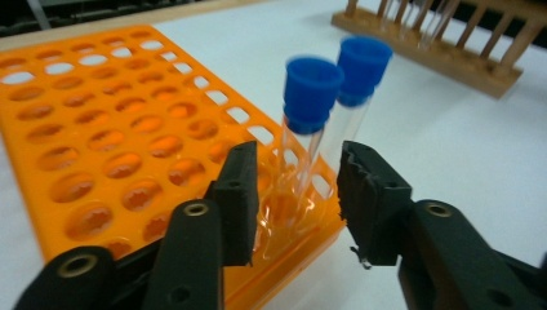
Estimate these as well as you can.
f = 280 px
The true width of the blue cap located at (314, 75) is 1.4 cm.
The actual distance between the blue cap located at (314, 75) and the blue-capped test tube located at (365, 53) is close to 2.1 cm.
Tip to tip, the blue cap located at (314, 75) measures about 2.2 cm.
